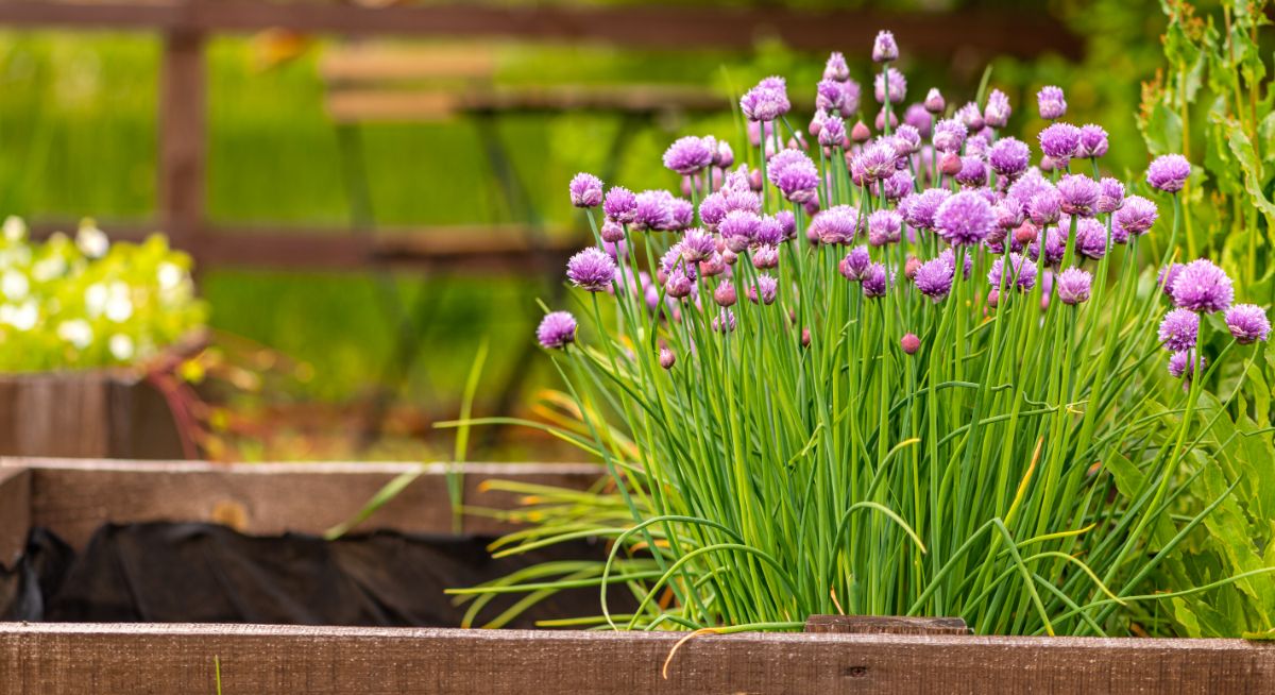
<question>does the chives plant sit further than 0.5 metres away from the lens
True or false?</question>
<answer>True.</answer>
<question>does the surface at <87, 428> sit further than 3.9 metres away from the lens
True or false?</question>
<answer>False.</answer>
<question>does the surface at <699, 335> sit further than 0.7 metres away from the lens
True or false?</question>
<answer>True.</answer>
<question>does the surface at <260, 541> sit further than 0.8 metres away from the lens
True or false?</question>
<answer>True.</answer>
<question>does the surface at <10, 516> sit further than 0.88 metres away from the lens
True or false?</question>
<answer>True.</answer>
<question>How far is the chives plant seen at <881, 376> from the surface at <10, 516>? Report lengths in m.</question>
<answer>0.57</answer>
